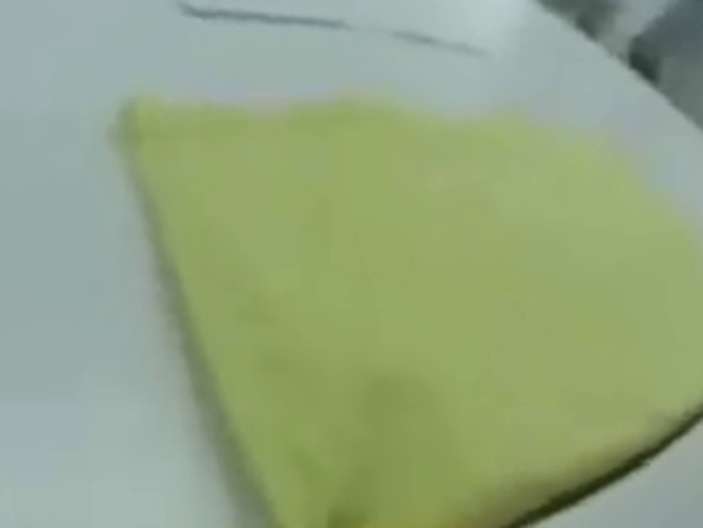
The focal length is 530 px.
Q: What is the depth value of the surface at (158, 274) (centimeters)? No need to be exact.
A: The camera is separated from the surface at (158, 274) by 17 cm.
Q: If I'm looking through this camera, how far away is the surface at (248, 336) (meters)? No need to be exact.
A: Seen from the camera, the surface at (248, 336) lies at a depth of 0.15 m.
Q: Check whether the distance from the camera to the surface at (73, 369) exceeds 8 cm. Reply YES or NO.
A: YES
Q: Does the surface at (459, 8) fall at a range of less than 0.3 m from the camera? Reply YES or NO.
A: NO
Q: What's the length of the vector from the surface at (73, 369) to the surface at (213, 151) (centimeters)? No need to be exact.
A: The surface at (73, 369) and the surface at (213, 151) sit about 11 cm from each other.
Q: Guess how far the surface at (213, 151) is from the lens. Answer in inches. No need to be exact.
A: From the viewpoint of this photo, the surface at (213, 151) is 8 in away.
